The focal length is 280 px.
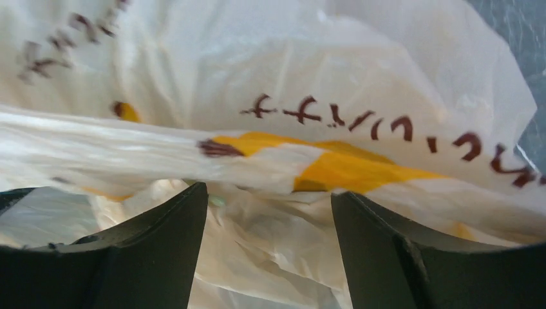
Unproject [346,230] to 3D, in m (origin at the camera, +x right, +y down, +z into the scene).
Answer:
(0.032, 0.033, 0.121)

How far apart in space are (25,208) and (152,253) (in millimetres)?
155

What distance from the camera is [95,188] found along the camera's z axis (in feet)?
0.549

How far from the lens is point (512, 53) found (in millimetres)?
174

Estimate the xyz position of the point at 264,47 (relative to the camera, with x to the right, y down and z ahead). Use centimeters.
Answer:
(-0.5, -6.9, 17.8)

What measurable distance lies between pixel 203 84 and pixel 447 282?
167 mm

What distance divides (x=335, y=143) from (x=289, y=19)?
0.086 m

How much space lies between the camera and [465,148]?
17.1 centimetres

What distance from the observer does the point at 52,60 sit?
0.183 metres

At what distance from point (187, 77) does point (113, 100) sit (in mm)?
53

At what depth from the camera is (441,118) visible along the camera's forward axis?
0.565 ft

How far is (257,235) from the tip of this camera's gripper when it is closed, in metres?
0.039

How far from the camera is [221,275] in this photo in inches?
6.43

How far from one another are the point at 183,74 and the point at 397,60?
136 mm

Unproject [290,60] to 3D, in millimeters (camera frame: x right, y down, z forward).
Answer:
(12, -61, 178)

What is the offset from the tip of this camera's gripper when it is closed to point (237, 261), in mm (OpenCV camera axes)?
(-19, 46, 17)

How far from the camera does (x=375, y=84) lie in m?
0.176

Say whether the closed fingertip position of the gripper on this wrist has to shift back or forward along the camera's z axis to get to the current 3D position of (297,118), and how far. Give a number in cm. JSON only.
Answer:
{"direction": "forward", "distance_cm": 3.4}

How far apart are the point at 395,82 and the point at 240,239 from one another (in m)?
0.137

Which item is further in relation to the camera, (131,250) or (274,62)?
(274,62)

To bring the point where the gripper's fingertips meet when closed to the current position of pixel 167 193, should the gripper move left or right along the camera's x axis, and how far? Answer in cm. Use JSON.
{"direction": "left", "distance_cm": 6.3}

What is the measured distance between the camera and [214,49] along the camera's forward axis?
0.588 ft

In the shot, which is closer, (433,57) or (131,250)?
(131,250)

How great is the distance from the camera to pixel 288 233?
17.0 centimetres

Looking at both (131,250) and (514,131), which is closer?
(131,250)
